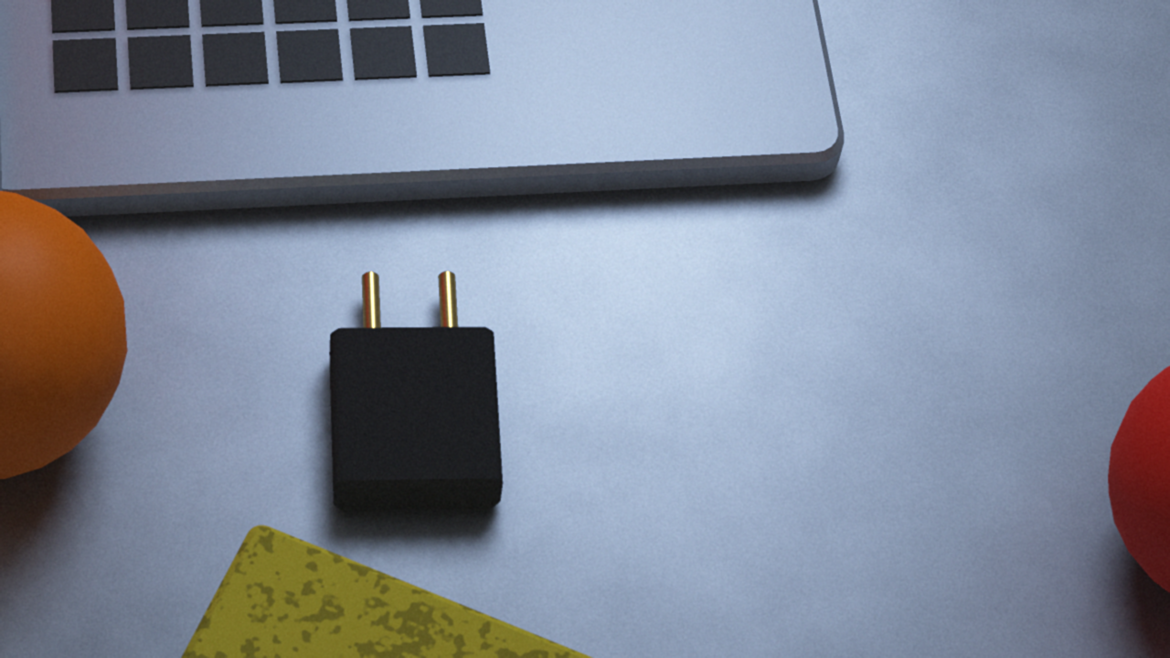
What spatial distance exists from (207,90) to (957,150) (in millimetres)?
196

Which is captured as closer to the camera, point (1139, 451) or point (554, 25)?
point (1139, 451)

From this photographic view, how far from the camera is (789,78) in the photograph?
0.807 metres

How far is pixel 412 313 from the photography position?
2.535ft

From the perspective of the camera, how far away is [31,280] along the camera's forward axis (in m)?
0.696

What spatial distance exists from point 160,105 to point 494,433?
0.414 ft

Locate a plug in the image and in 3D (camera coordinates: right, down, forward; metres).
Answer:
(414, 411), at (-0.041, 0.020, 0.742)

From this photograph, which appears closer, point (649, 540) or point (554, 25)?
point (649, 540)

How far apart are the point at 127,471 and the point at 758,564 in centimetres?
15.3

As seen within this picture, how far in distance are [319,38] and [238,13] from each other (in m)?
0.022

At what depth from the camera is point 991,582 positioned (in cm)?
74.7

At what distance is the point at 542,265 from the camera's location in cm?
78.4

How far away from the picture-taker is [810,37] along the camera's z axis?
0.815m

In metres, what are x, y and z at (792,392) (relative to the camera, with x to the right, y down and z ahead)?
(0.052, 0.016, 0.770)

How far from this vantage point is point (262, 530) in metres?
0.692

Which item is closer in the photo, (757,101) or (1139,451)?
(1139,451)

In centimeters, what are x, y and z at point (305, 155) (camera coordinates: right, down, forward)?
(-7.0, -4.4, 78.0)

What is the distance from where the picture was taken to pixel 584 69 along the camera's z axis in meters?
0.802
